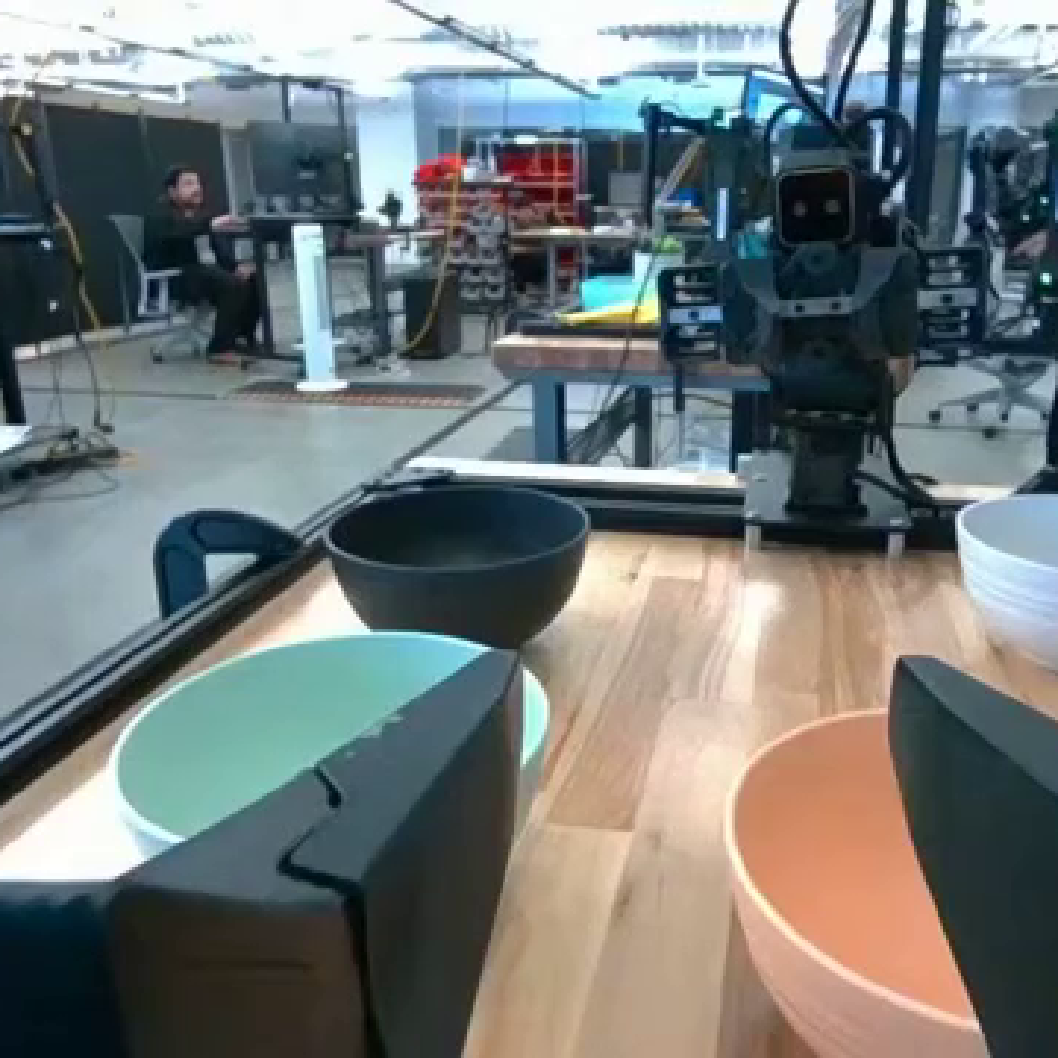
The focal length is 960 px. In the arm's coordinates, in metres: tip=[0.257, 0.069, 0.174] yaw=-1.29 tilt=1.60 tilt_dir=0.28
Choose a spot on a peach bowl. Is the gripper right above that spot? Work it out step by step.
Peach bowl: at (871, 900)
Going straight down, the gripper lands: below the picture
Offset right in the picture ≈ 0.071 m
Offset up in the picture ≈ 0.179 m
Picture right, in the arm's axes = (cos(yaw), sin(yaw)) = (cos(-1.29), sin(-1.29)) = (0.277, -0.961)
Picture up, in the arm's axes = (-sin(yaw), cos(yaw)) = (0.961, 0.277)
Move = offset right × picture right + offset up × picture up = 0.071 × (0.277, -0.961) + 0.179 × (0.961, 0.277) = (0.192, -0.019) m
Goal = tip + move = (0.257, 0.069) + (0.192, -0.019) = (0.449, 0.050) m
Distance to move = √(0.192² + (-0.019)²) = 0.193 m
Lined up (within 0.02 m)? 0.193 ≥ 0.02, so no
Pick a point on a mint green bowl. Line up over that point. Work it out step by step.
Mint green bowl: at (251, 721)
Going straight down, the gripper lands: below the picture
Offset right in the picture ≈ -0.168 m
Offset up in the picture ≈ 0.242 m
Picture right, in the arm's axes = (cos(yaw), sin(yaw)) = (cos(-1.29), sin(-1.29)) = (0.277, -0.961)
Picture up, in the arm's axes = (-sin(yaw), cos(yaw)) = (0.961, 0.277)
Move = offset right × picture right + offset up × picture up = -0.168 × (0.277, -0.961) + 0.242 × (0.961, 0.277) = (0.186, 0.228) m
Goal = tip + move = (0.257, 0.069) + (0.186, 0.228) = (0.443, 0.297) m
Distance to move = √(0.186² + 0.228²) = 0.294 m
Lined up already (within 0.02 m)? 0.294 ≥ 0.02, so no
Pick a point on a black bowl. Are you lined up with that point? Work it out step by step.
Black bowl: at (471, 574)
Going straight down, the gripper lands: below the picture
Offset right in the picture ≈ -0.097 m
Offset up in the picture ≈ 0.356 m
Picture right, in the arm's axes = (cos(yaw), sin(yaw)) = (cos(-1.29), sin(-1.29)) = (0.277, -0.961)
Picture up, in the arm's axes = (-sin(yaw), cos(yaw)) = (0.961, 0.277)
Move = offset right × picture right + offset up × picture up = -0.097 × (0.277, -0.961) + 0.356 × (0.961, 0.277) = (0.315, 0.192) m
Goal = tip + move = (0.257, 0.069) + (0.315, 0.192) = (0.572, 0.261) m
Distance to move = √(0.315² + 0.192²) = 0.369 m
Lined up (within 0.02 m)? 0.369 ≥ 0.02, so no
